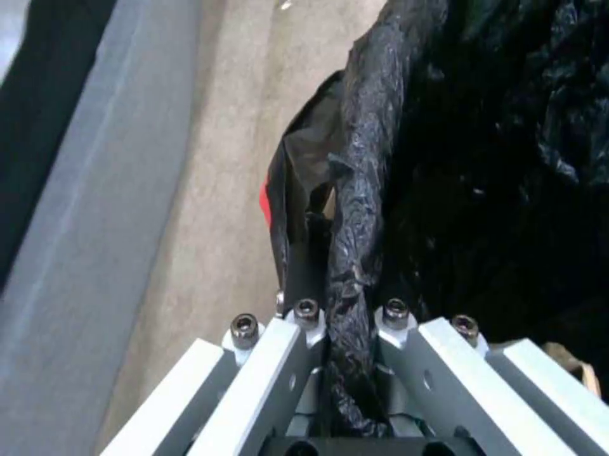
Operator: Compute the norm of the vector from point 110,236 to point 495,120. Measure in millimeters. Just the number.
Robot: 434
Operator: Give me the depth of point 495,120. Measure in millimeters. Just the number.
Robot: 189
Operator: please estimate depth for point 229,88
Measure in millimeters. Just the number.
Robot: 618
Operator: If I drew a straight line from point 214,71 to point 18,362, how long would it be? Measure in millimeters. Just the number.
Robot: 494
Operator: For this image, determine the depth of point 214,71. Measure in millimeters. Just the number.
Robot: 641
Operator: Tell me which of point 18,362 and point 172,292 sits nearer to the lens.
Robot: point 18,362
